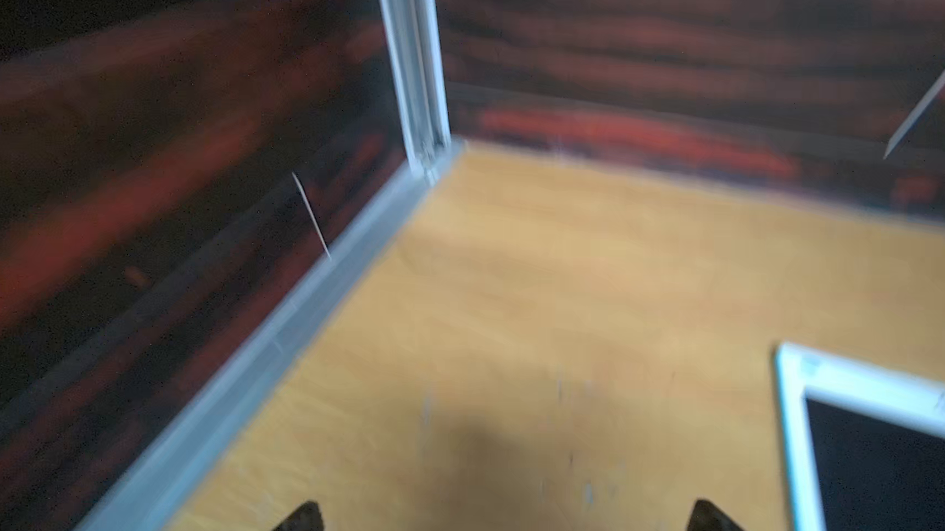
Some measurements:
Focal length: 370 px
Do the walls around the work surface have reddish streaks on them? Yes, they do
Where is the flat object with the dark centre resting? It is lying on the tan surface, at the right side of your view.
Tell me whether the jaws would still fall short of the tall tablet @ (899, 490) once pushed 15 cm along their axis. no
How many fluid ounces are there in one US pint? There are 16 US fluid ounces in one US pint.
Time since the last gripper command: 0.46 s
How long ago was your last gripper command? 0.46 s
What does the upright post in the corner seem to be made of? Metal, probably aluminium
